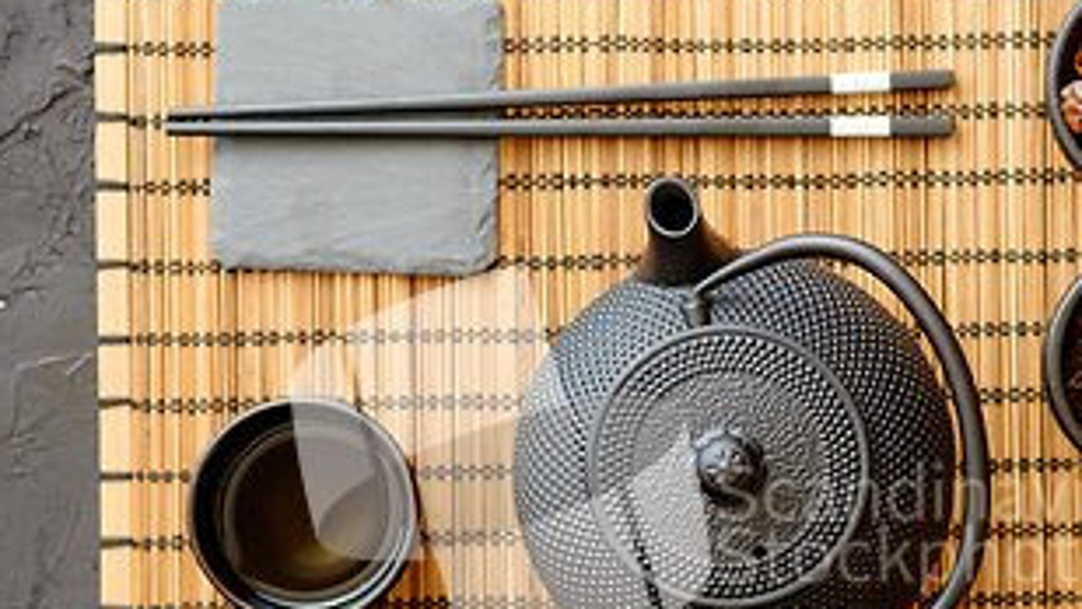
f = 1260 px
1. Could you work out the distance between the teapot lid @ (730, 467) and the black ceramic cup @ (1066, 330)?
0.143 m.
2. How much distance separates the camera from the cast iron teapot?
0.293 m.
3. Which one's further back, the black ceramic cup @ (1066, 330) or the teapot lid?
The black ceramic cup.
